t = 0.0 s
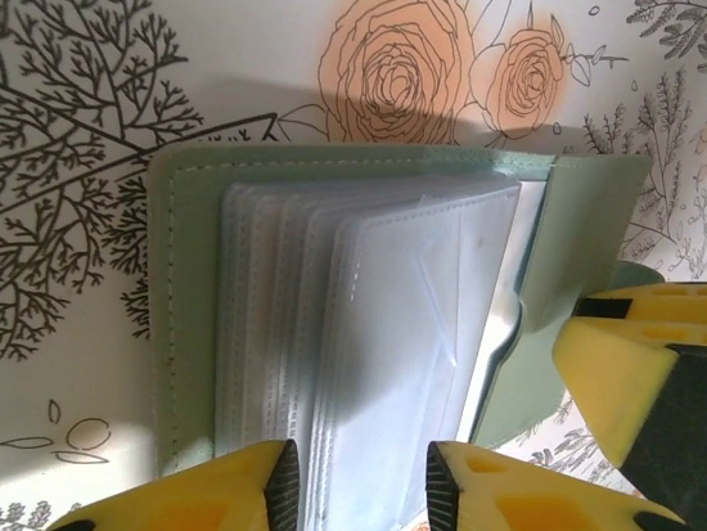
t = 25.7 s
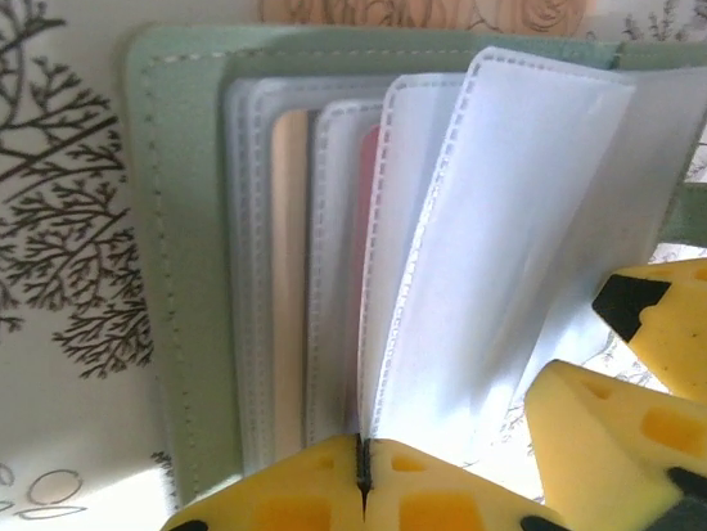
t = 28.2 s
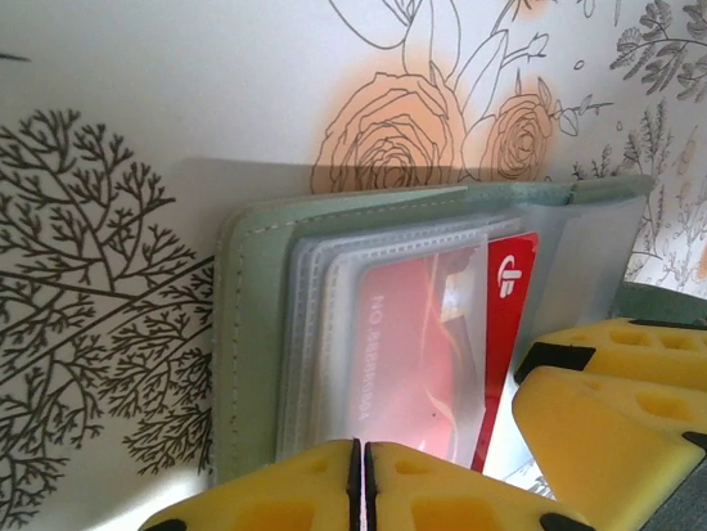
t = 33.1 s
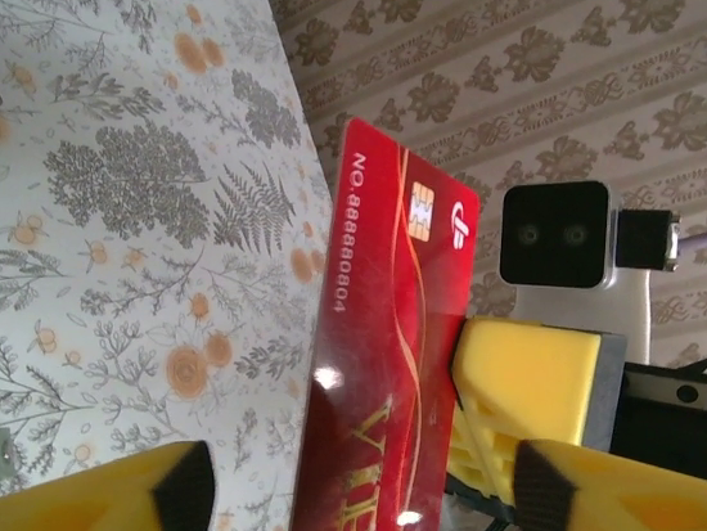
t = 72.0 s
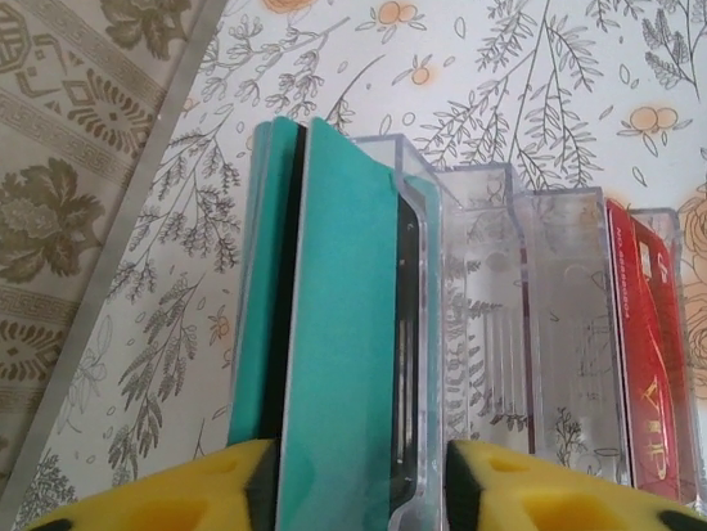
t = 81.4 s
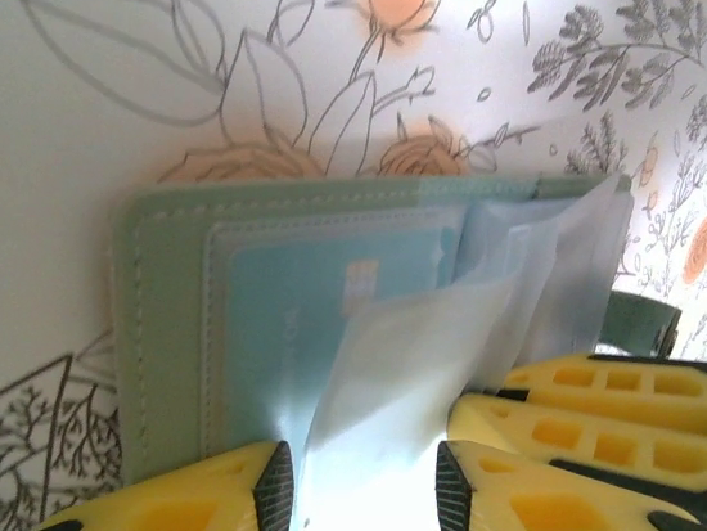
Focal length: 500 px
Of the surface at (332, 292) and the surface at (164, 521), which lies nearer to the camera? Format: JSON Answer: {"answer": "surface at (164, 521)"}
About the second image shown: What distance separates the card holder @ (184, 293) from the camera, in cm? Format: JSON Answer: {"answer_cm": 7.5}
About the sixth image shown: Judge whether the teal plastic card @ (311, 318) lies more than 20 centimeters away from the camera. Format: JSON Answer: {"answer": false}
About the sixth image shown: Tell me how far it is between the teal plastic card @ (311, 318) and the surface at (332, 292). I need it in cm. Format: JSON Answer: {"answer_cm": 0.6}
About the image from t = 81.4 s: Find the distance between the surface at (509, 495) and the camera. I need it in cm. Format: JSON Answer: {"answer_cm": 6.7}
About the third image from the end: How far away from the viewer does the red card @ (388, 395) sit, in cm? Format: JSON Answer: {"answer_cm": 9.8}
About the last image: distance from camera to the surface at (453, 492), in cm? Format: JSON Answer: {"answer_cm": 7.9}
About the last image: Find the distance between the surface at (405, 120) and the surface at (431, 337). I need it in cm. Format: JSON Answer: {"answer_cm": 4.6}
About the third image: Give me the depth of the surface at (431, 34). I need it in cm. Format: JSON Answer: {"answer_cm": 9.3}
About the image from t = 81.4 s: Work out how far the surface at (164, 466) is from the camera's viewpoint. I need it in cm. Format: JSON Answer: {"answer_cm": 8.2}
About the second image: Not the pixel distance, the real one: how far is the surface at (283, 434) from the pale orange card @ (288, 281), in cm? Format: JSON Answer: {"answer_cm": 3.4}
